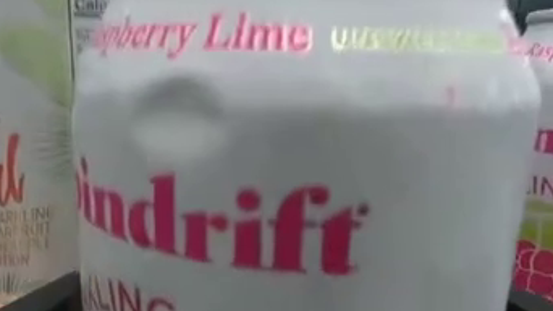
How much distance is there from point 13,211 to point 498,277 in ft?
0.345

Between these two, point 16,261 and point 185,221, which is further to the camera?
point 16,261

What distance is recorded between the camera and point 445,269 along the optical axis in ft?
0.209

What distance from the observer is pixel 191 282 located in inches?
2.41

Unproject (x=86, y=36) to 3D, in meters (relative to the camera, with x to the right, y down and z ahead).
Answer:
(-0.043, -0.027, 0.117)

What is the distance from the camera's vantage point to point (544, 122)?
12.6 centimetres

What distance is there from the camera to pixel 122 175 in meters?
0.062

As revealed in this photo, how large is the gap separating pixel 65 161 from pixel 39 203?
12mm

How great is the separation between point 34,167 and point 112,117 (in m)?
0.069

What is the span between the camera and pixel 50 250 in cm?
12.2

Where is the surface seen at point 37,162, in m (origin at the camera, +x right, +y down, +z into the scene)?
(-0.056, 0.002, 0.118)

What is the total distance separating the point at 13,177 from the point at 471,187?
10.2cm

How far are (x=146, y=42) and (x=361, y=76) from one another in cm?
2.5

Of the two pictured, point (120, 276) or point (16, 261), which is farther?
point (16, 261)

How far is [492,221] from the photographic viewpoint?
67mm

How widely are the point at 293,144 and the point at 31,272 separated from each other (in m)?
0.096

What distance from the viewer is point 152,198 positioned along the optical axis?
0.197ft

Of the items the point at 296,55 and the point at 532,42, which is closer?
the point at 296,55

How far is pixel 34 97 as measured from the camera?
0.380ft

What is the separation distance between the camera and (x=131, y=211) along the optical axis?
0.204 feet

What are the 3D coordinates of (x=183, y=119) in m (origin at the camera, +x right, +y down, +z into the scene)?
(-0.010, -0.004, 0.057)
